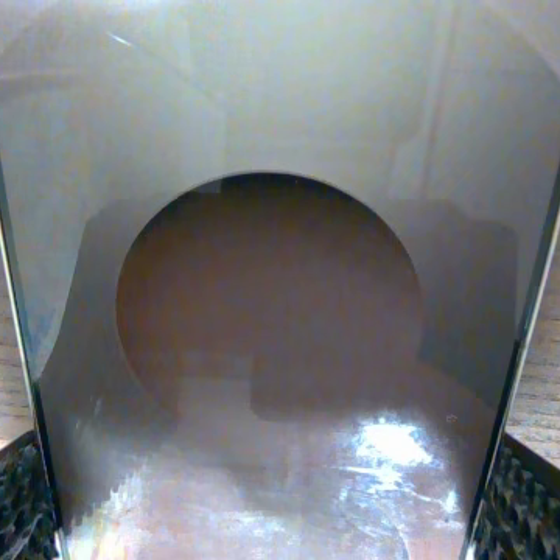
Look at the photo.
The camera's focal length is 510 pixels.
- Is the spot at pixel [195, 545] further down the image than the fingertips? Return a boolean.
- true
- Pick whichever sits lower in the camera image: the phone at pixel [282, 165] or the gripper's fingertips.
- the gripper's fingertips
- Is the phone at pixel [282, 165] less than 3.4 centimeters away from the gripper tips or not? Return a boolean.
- false
